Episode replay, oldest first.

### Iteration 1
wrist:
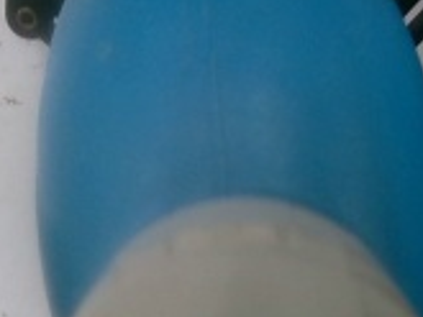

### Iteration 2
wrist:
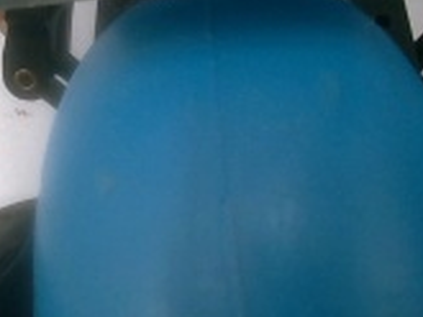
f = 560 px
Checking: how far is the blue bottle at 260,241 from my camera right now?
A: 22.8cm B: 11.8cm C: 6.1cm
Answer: C
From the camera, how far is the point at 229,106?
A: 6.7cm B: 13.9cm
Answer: A
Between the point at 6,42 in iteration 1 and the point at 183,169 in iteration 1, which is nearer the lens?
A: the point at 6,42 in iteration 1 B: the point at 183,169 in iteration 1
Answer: B
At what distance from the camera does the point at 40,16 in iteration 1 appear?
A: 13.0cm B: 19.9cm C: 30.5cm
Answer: A
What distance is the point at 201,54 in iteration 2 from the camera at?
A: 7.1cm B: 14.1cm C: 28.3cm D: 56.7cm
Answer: A
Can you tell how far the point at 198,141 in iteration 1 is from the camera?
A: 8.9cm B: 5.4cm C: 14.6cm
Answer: A
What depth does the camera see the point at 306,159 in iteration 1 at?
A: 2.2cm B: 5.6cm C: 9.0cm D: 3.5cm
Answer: C
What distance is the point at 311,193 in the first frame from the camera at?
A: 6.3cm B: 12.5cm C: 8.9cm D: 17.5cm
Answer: C
